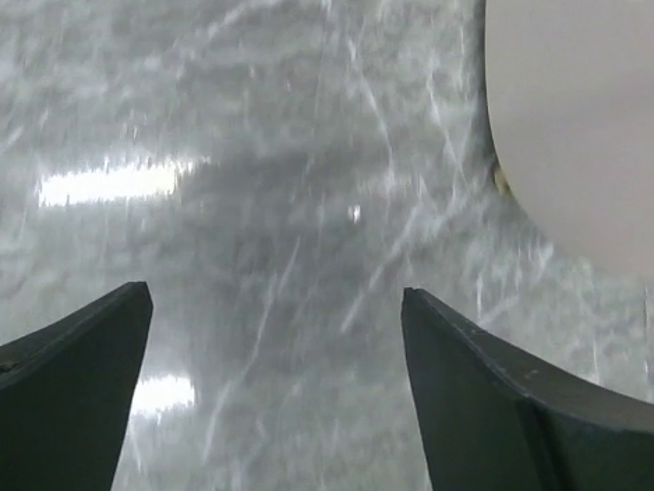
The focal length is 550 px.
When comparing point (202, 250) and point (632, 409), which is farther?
point (202, 250)

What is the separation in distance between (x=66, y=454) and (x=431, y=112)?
0.26 meters

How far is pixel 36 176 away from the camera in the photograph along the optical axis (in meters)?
0.27

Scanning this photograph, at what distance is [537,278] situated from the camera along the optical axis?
33.2 centimetres

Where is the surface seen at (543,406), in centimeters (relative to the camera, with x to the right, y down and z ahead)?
(2.8, 2.1, 7.2)

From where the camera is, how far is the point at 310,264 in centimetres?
30.0

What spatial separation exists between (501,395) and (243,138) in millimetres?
229

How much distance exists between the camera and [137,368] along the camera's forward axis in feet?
0.46

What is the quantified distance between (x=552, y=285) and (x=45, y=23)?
0.31 metres

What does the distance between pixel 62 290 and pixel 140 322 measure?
15.9 cm

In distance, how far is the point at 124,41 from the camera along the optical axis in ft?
0.88

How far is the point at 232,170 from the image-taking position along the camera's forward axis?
0.937ft

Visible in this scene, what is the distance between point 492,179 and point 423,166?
44 mm

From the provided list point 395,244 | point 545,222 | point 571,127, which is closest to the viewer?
point 571,127

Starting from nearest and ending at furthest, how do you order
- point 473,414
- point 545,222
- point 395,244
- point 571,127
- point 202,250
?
point 473,414 → point 571,127 → point 545,222 → point 202,250 → point 395,244

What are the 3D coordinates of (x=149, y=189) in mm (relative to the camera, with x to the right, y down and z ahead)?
(-92, -29, 277)

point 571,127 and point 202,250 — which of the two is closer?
point 571,127

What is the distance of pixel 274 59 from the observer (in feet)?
0.93

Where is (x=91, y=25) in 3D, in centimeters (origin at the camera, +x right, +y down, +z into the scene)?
(-11.8, -11.0, 26.3)

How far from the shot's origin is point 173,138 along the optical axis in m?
0.28

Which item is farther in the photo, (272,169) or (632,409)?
(272,169)

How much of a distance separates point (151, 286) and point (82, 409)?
7.32 inches

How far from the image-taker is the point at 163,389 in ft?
0.95
